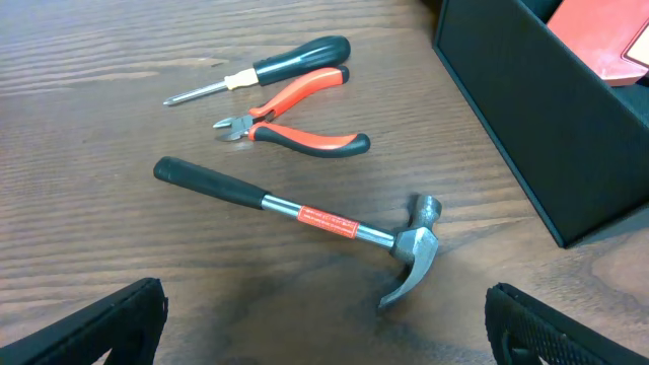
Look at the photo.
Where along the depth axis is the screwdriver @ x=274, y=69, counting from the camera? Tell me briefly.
From the lens, the screwdriver @ x=274, y=69 is about 249 mm away.
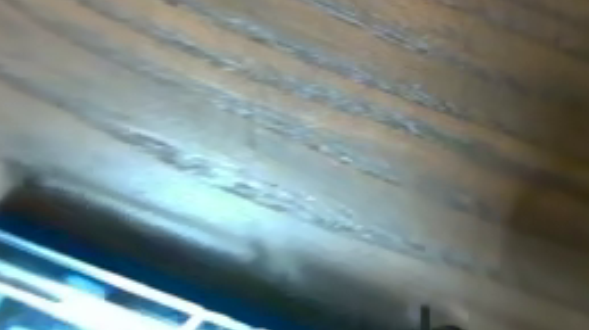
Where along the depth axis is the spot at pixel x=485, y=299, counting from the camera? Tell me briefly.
From the lens, the spot at pixel x=485, y=299 is about 122 mm away.
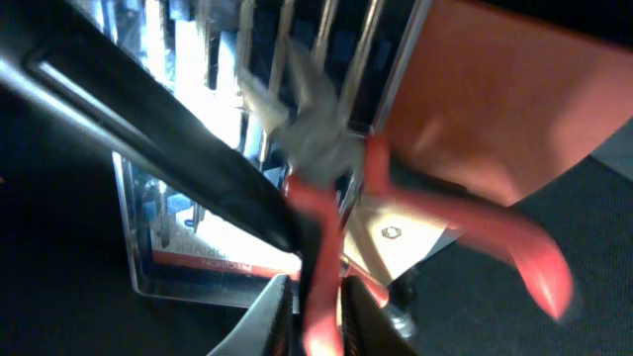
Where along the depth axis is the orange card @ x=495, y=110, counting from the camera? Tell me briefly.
From the lens, the orange card @ x=495, y=110 is about 90 mm away.
